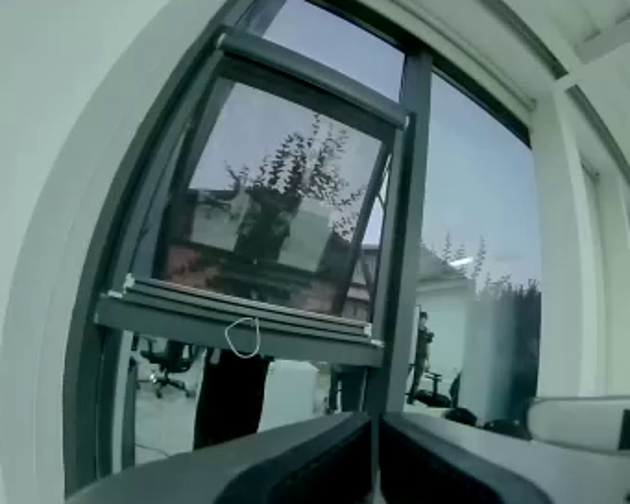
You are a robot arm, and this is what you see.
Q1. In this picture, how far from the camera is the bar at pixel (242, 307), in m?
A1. Looks like 0.69m.

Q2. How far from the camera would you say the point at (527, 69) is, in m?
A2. Its depth is about 1.16m.

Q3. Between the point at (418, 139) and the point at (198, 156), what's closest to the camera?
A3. Pretty sure it's the point at (198, 156).

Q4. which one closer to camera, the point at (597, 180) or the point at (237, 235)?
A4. Should be the point at (237, 235).

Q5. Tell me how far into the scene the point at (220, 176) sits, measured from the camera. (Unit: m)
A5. Looks like 0.78m.

